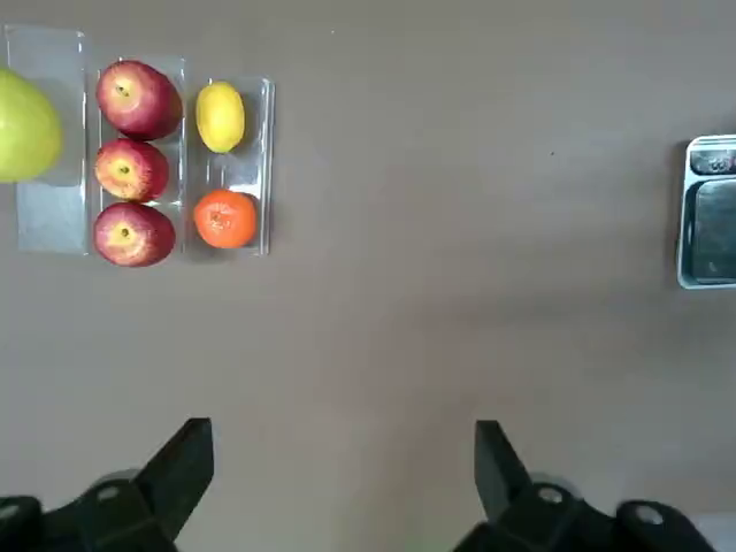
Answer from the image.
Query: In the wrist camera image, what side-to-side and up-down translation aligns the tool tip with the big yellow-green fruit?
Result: Left 31.0 cm, up 15.9 cm.
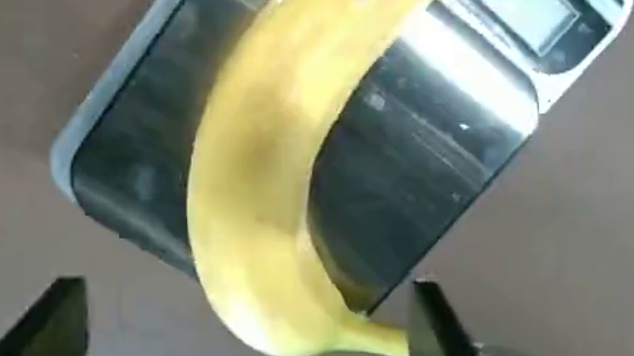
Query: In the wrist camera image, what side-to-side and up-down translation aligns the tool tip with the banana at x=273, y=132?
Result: Right 0.5 cm, up 4.1 cm.
